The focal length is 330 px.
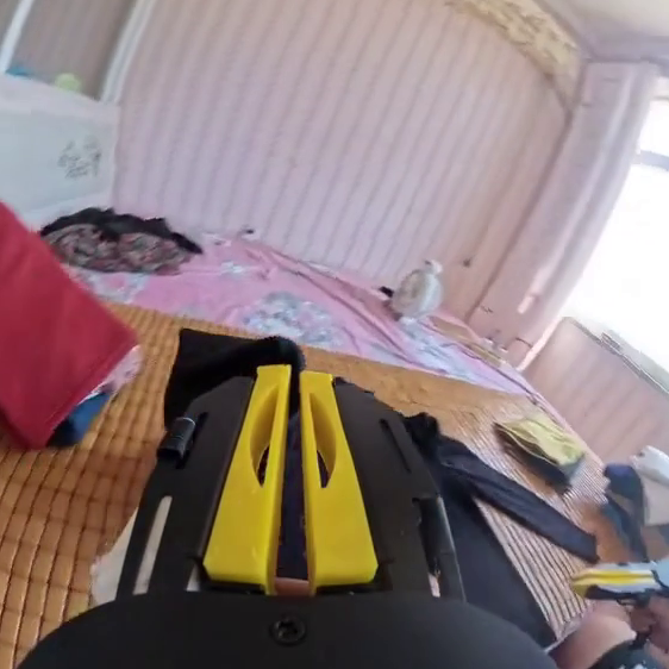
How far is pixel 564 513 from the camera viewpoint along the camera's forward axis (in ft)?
2.055

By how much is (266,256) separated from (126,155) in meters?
0.865

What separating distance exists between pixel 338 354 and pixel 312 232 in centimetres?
107.3

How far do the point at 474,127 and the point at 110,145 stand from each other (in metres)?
1.891

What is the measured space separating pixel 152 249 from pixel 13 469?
876 millimetres

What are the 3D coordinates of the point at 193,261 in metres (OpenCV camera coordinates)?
(-0.525, -0.285, 1.180)

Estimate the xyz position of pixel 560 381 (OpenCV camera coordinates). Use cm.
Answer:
(132.3, 24.2, 170.6)

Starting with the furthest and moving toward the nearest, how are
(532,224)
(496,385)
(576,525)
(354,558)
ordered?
1. (532,224)
2. (496,385)
3. (576,525)
4. (354,558)

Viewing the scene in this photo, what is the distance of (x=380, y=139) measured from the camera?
1618 millimetres

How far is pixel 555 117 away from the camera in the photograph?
1689 millimetres

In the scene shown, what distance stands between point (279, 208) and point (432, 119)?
982 mm

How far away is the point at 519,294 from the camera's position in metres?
1.993

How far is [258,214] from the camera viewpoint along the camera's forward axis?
5.458ft

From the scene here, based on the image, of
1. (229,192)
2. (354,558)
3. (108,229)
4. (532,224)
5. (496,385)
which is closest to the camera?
(354,558)

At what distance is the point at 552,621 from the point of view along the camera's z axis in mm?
351

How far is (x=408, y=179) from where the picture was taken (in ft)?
5.824

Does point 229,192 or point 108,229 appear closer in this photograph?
point 108,229

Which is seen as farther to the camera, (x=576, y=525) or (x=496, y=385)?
(x=496, y=385)

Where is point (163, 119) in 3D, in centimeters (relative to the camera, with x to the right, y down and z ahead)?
(-76.3, -102.7, 126.4)

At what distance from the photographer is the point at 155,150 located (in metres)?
1.333

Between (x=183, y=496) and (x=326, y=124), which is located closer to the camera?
(x=183, y=496)

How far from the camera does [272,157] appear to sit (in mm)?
1533

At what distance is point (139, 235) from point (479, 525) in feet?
4.018
